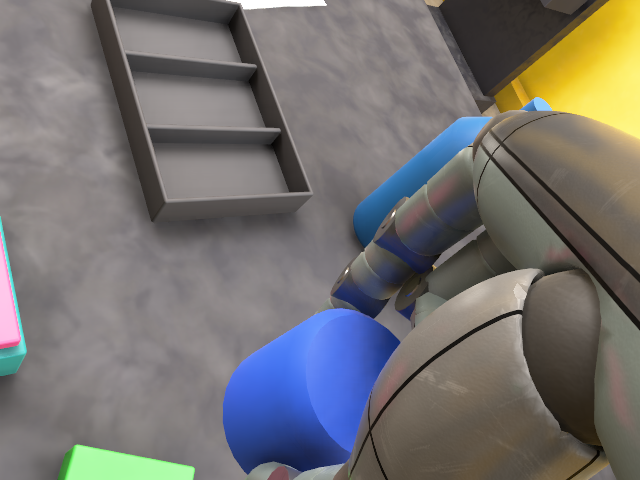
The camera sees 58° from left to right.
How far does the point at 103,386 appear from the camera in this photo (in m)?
0.381

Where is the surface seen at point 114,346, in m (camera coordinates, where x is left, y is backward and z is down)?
(0.140, -0.396, 0.073)

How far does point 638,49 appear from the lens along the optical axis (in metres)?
1.990

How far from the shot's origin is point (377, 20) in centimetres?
76.8

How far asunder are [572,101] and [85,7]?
6.755ft

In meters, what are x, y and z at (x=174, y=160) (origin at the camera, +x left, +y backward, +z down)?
(0.121, -0.485, -0.066)

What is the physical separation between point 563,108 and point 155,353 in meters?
2.168

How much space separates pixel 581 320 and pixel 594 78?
2.329 m

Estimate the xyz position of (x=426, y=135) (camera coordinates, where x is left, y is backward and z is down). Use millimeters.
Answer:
(-130, -710, -128)

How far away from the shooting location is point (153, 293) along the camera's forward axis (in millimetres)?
429

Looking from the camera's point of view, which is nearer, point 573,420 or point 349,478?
point 573,420

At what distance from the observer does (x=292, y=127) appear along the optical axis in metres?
0.588

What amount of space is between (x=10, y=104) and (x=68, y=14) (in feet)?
0.378

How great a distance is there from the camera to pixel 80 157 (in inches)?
17.57

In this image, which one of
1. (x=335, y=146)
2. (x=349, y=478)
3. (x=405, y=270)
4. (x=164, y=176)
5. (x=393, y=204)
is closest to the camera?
(x=349, y=478)

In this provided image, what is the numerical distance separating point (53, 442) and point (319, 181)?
0.329 meters

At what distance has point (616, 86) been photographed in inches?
81.02

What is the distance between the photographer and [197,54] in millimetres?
554

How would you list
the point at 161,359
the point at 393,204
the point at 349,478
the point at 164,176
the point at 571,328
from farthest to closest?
the point at 393,204
the point at 164,176
the point at 161,359
the point at 349,478
the point at 571,328

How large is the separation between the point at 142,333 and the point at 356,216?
0.238 metres

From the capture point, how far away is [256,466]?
186mm

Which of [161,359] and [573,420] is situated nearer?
[573,420]

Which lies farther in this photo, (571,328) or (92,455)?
(92,455)
